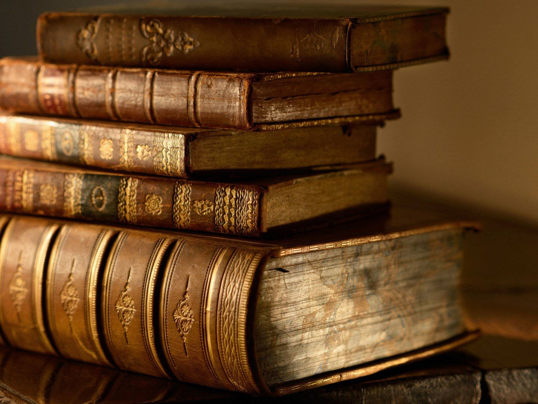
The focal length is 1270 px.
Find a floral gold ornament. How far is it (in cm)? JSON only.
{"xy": [184, 316], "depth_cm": 71.4}
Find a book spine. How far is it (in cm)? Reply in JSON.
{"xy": [94, 293], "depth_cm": 75.4}
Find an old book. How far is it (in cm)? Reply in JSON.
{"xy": [198, 295], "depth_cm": 70.7}
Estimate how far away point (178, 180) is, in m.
0.736
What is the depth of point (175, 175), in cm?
73.4
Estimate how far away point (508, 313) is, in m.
0.874
